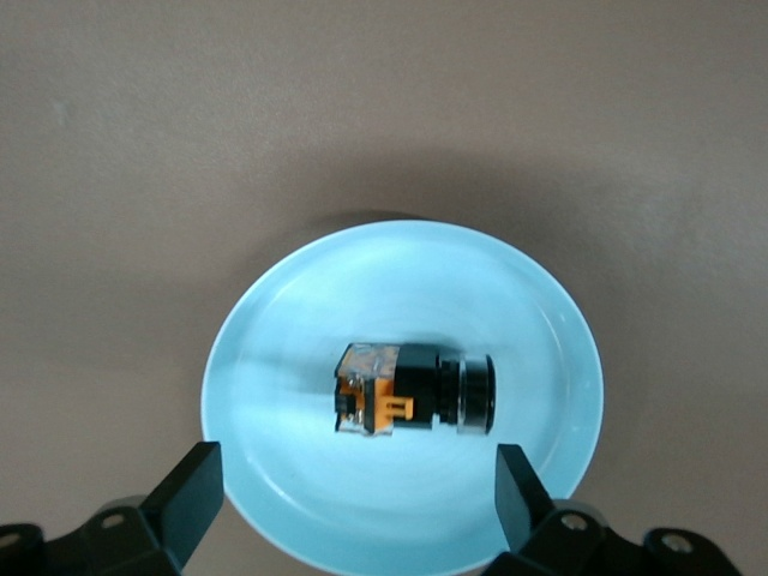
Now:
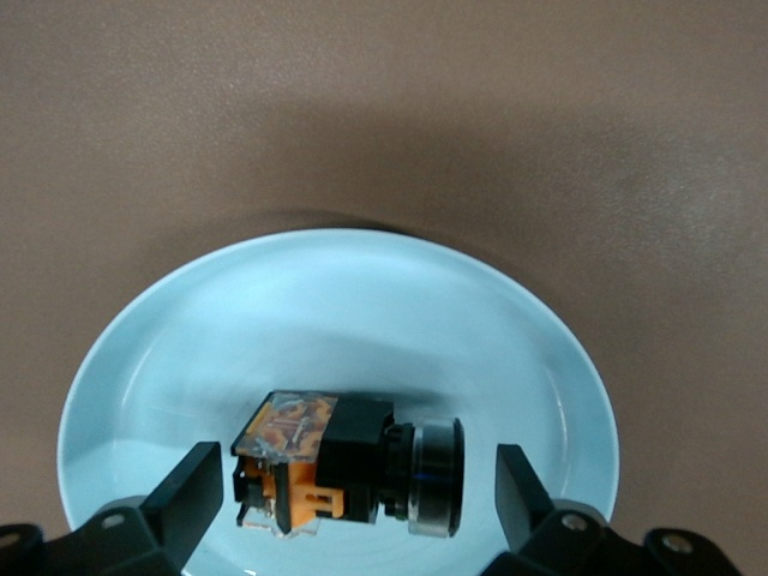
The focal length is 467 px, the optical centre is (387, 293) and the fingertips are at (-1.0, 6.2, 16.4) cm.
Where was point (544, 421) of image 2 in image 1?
[549, 363]
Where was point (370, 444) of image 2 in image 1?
[429, 369]
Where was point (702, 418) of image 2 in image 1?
[664, 361]
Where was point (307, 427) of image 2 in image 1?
[382, 362]
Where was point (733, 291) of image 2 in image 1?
[680, 264]
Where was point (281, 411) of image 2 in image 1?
[360, 354]
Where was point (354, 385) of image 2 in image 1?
[409, 338]
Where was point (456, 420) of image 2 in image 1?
[487, 356]
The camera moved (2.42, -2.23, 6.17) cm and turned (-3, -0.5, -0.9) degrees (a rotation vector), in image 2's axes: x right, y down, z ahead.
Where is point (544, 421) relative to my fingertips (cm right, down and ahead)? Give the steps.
Same point in image 1: (549, 363)
Lens distortion: small
Corrected for the turn = (549, 363) rotated by (3, 0.5, 0.9) degrees = (552, 341)
Parallax in y = 341 - 421 = -80 px
Pixels from centre = 341 - 293 = 48 px
Depth = (focal length * move down - pixels from centre * move ahead) / parallax = (467 * (-2.23) - 48 * 6.17) / (-80) = (-1041.41 - 296.16) / (-80) = -1337.57 / (-80) = 16.7 cm
Right of the camera = (x - centre x) * depth / focal length = (544 - 387) * 16.7 / 467 = 5.6 cm
Down from the camera = (y - centre y) * depth / focal length = (421 - 293) * 16.7 / 467 = 4.6 cm
Offset = (right, down, depth) - fingertips = (5.6, 4.6, 16.7) - (-1.0, 6.2, 16.4) = (6.6, -1.6, 0.3) cm
Would the fingertips close on that exact spot? no
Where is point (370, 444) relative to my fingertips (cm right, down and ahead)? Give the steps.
Same point in image 1: (429, 369)
Lens distortion: small
Corrected for the turn = (429, 369) rotated by (3, 0.5, 0.9) degrees = (432, 345)
Parallax in y = 345 - 444 = -99 px
Pixels from centre = 345 - 293 = 52 px
Depth = (focal length * move down - pixels from centre * move ahead) / parallax = (467 * (-2.23) - 52 * 6.17) / (-99) = (-1041.41 - 320.84) / (-99) = -1362.25 / (-99) = 13.8 cm
Right of the camera = (x - centre x) * depth / focal length = (370 - 387) * 13.8 / 467 = -0.5 cm
Down from the camera = (y - centre y) * depth / focal length = (444 - 293) * 13.8 / 467 = 4.5 cm
Offset = (right, down, depth) - fingertips = (-0.5, 4.5, 13.8) - (-1.0, 6.2, 16.4) = (0.5, -1.7, -2.6) cm
Would the fingertips close on that exact spot? no
